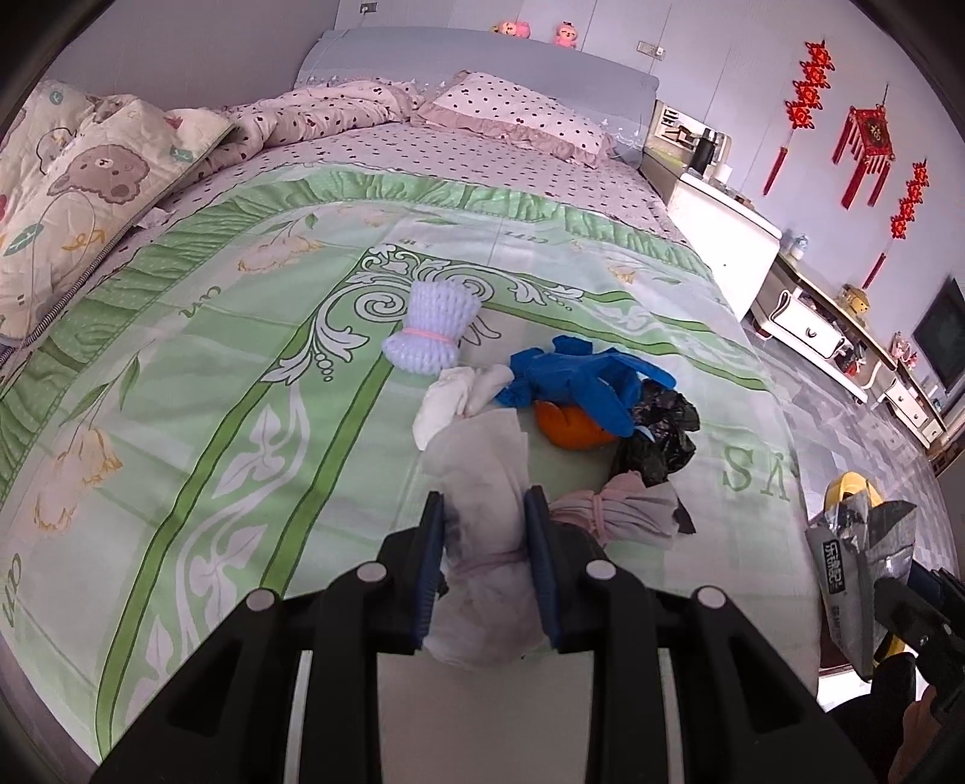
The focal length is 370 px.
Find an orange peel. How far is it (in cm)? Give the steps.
Position in the image: (573, 432)
Endpoints: (536, 401), (594, 449)
Size in the image = sqrt((594 - 536)**2 + (449 - 401)**2) = 75 px
Physical size ~ 5.5 cm
Distance from the camera = focal length * physical size / size in the image = 370 * 5.5 / 75 = 27.1 cm
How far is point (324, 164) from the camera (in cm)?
63.9
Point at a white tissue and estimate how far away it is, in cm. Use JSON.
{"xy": [458, 395], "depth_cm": 22.8}
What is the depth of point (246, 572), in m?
0.164
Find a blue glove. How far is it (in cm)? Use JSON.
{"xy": [578, 379], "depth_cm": 24.8}
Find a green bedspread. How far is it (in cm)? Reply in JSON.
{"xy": [240, 361], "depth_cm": 26.3}
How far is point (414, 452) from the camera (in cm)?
24.4
